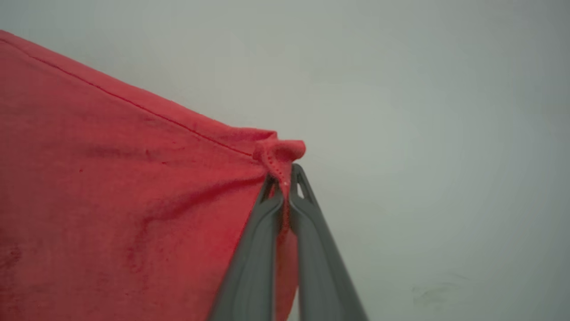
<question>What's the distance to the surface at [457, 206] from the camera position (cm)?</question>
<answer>32.5</answer>
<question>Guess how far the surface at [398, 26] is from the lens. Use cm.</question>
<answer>24.0</answer>
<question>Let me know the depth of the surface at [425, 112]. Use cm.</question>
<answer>29.1</answer>
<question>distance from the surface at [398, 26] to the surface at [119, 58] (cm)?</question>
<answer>38.6</answer>
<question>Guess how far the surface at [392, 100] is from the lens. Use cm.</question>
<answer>29.3</answer>
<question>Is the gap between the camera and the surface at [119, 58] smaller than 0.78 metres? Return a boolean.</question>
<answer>true</answer>
